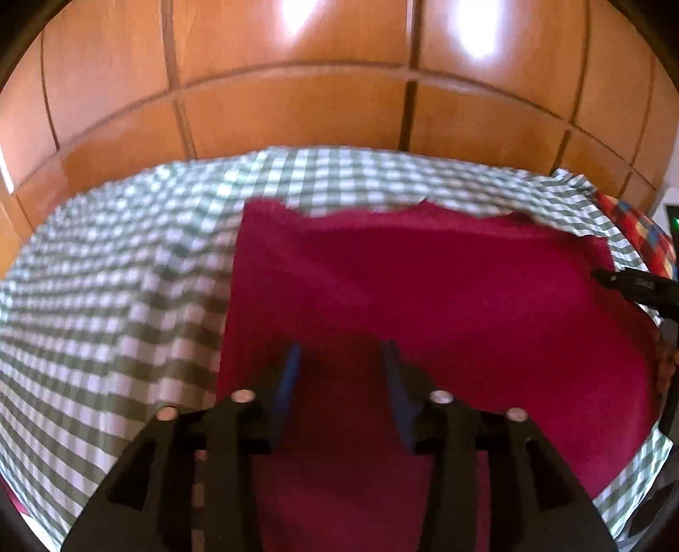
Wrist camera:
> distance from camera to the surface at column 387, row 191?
around 266 millimeters
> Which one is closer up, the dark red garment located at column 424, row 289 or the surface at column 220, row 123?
the dark red garment located at column 424, row 289
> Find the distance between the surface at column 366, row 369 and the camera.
around 118 millimeters
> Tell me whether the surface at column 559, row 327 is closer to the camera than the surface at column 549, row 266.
yep
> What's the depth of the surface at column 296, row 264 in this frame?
around 151 millimeters
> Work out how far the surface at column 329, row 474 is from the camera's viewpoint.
around 87 millimeters
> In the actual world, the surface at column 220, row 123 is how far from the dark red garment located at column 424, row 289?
around 416 millimeters
